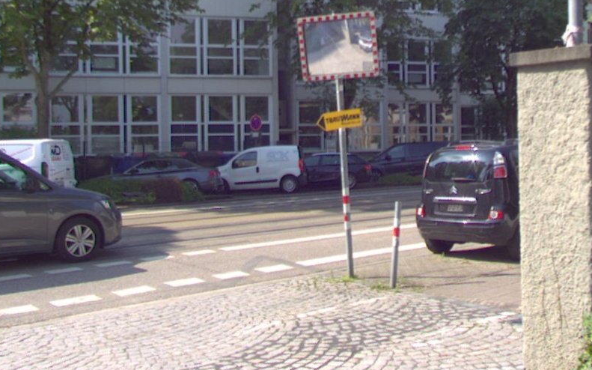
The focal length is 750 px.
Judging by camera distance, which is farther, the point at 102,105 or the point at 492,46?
the point at 102,105

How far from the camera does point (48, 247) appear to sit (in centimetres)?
965

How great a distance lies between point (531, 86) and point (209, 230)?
3012 cm

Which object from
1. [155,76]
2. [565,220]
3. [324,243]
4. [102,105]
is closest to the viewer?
[565,220]

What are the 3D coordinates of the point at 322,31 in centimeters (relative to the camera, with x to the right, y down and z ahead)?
(122, -690, 3410)

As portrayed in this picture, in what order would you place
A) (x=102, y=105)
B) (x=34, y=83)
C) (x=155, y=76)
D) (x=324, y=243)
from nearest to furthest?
(x=324, y=243), (x=34, y=83), (x=155, y=76), (x=102, y=105)

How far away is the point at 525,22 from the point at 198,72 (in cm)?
1596

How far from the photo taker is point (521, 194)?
31.0 ft

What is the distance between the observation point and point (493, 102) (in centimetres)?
4665

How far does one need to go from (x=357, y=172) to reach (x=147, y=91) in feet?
45.7

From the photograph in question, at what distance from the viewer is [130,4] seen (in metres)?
21.1

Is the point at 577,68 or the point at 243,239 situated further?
the point at 577,68

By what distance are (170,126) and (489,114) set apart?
21.6 m

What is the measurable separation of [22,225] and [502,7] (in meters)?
33.8

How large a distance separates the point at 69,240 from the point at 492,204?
220 inches

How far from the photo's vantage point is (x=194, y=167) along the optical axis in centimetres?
2417

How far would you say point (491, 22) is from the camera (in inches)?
1419

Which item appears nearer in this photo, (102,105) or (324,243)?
(324,243)

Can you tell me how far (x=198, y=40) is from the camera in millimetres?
39987

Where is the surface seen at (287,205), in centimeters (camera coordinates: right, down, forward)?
(-18, 48, 1835)

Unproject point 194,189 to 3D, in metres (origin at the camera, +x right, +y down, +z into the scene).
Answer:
(-3.05, 0.12, 22.67)

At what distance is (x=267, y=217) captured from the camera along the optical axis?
15536 mm

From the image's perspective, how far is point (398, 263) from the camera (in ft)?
33.4
